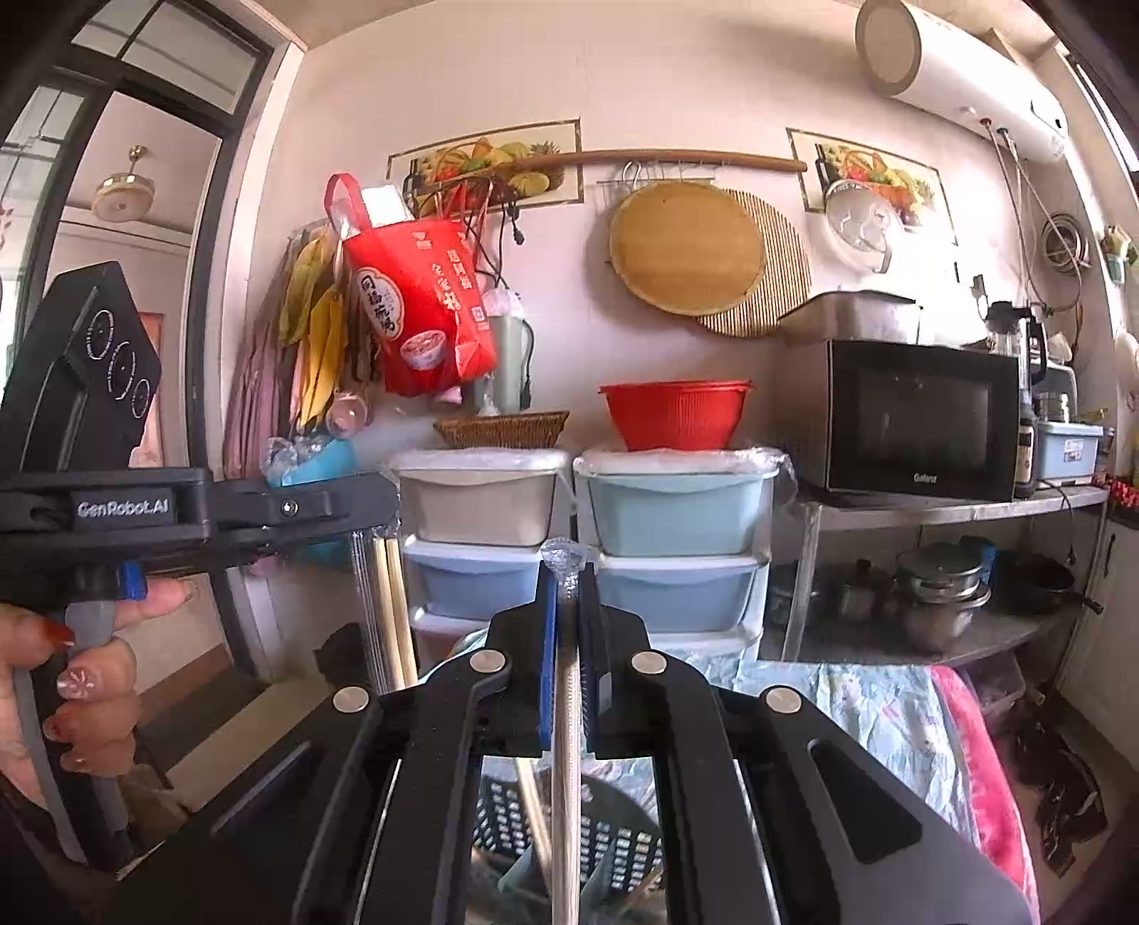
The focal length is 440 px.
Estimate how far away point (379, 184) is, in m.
0.737
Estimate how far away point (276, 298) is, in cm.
104.8
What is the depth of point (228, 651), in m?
1.224
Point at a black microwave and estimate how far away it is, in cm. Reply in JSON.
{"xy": [868, 415], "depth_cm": 59.0}
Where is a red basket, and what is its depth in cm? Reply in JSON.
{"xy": [654, 415], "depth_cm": 72.2}
